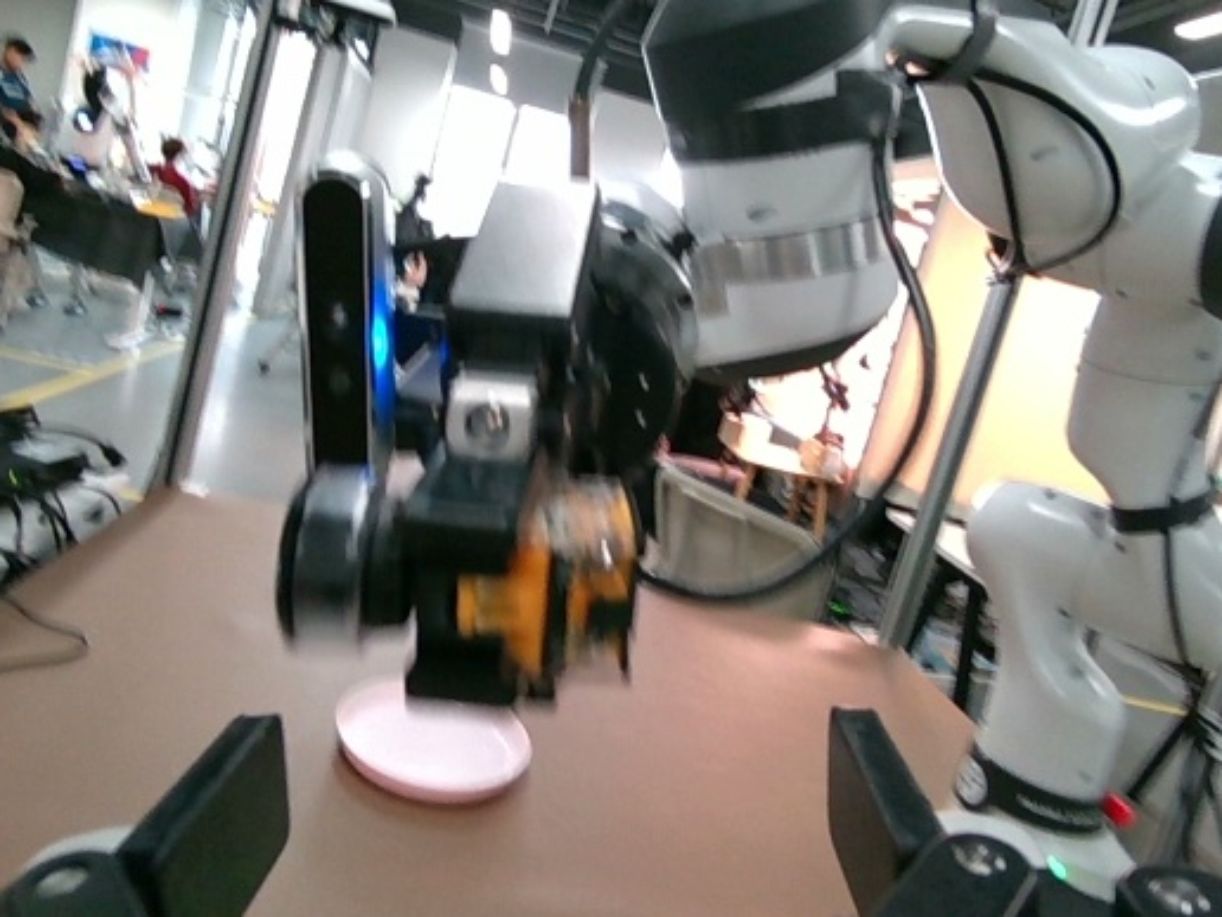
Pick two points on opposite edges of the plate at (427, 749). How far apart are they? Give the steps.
Actual span ≈ 18.4 cm
Opposite edges: (337, 722), (525, 771)
Apparent span = sqrt((525 - 337)^2 + (771 - 722)^2) = 194 px
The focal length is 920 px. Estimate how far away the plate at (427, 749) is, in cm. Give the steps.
Distance = focal length * actual span / apparent span = 920 * 18.4 / 194 = 87.3 cm
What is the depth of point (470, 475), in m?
0.24
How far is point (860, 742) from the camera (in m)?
0.13
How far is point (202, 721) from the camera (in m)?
0.84
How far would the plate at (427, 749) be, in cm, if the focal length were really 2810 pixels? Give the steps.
Distance = focal length * actual span / apparent span = 2810 * 18.4 / 194 = 266.5 cm
